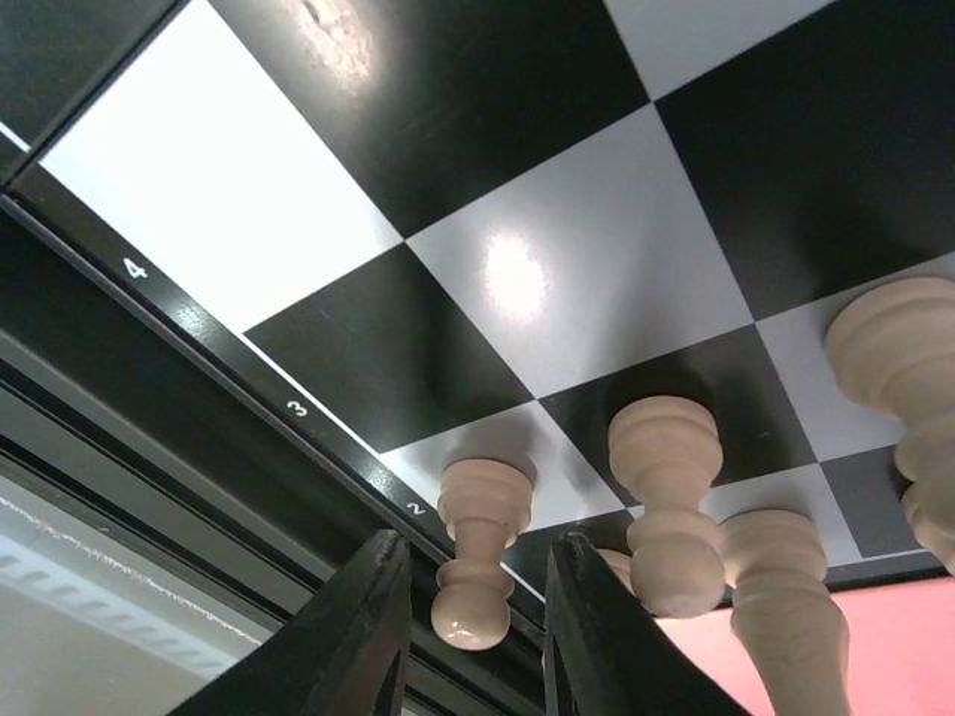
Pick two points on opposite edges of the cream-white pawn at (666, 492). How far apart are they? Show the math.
True size ≈ 2.9 cm
Edges: (664, 397), (669, 616)
Apparent size = √((669 - 664)² + (616 - 397)²) = 219 px
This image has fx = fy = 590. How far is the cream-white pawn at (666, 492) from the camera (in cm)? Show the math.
Depth = focal length · true size / apparent size = 590 · 2.9 / 219 = 7.8 cm
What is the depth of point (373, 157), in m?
0.064
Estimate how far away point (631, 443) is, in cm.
8.2
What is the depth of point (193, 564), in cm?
18.6
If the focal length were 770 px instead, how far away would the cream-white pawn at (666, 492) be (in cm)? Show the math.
Depth = focal length · true size / apparent size = 770 · 2.9 / 219 = 10.2 cm
